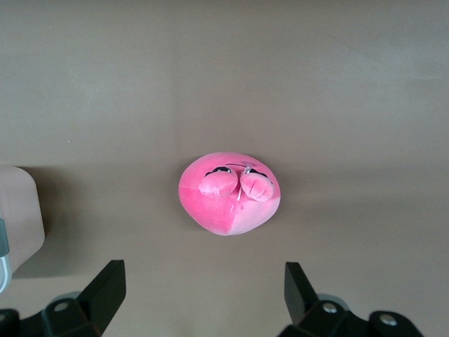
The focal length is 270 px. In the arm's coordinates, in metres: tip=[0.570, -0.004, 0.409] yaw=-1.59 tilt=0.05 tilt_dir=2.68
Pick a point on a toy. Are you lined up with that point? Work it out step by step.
Toy: pixel (229, 193)
Spot straight below the gripper: (220, 187)
Error right in the picture ≈ 0.013 m
Error up in the picture ≈ -0.018 m
Picture right, in the arm's axes = (cos(yaw), sin(yaw)) = (cos(-1.59), sin(-1.59)) = (-0.019, -1.000)
Picture up, in the arm's axes = (-sin(yaw), cos(yaw)) = (1.000, -0.019)
Move = error right × picture right + error up × picture up = 0.013 × (-0.019, -1.000) + (-0.018) × (1.000, -0.019) = (-0.018, -0.013) m
Target = tip + move = (0.570, -0.004) + (-0.018, -0.013) = (0.552, -0.017) m
Distance to move = √((-0.018)² + (-0.013)²) = 0.022 m
Lined up (within 0.02 m)? 0.022 ≥ 0.02, so no
